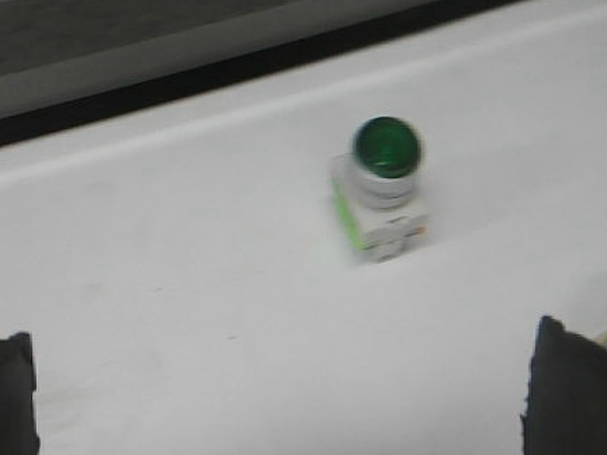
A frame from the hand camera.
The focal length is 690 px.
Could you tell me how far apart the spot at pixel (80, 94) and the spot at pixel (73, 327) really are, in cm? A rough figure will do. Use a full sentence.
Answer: The distance of the spot at pixel (80, 94) from the spot at pixel (73, 327) is about 11 centimetres.
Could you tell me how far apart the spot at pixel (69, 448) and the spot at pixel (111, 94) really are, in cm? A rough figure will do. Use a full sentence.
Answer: The distance of the spot at pixel (69, 448) from the spot at pixel (111, 94) is about 17 centimetres.
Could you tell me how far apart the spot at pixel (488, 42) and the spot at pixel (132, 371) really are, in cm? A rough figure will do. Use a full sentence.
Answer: The distance of the spot at pixel (488, 42) from the spot at pixel (132, 371) is about 25 centimetres.
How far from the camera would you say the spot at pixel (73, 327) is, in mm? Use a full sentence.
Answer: The distance between the lens and the spot at pixel (73, 327) is 296 millimetres.
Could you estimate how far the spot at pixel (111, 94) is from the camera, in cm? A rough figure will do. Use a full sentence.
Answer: The z-distance from the camera to the spot at pixel (111, 94) is 34 centimetres.
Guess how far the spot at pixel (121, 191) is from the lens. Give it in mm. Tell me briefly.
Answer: The depth of the spot at pixel (121, 191) is 324 millimetres.
